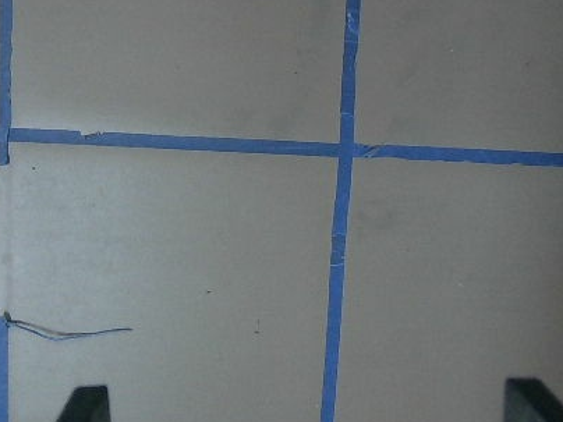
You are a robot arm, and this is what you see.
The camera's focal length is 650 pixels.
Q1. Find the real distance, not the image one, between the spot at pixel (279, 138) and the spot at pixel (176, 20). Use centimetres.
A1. Straight line: 11.2 centimetres.

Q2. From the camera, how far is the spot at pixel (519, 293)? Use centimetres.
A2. Around 49.4 centimetres.

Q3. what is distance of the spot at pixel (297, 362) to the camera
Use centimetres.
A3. Its depth is about 50.0 centimetres.

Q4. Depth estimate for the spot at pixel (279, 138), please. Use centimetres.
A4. The camera is 46.7 centimetres from the spot at pixel (279, 138).

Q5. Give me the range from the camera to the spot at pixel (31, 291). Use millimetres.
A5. Its depth is about 483 millimetres.

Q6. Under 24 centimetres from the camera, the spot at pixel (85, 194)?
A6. no

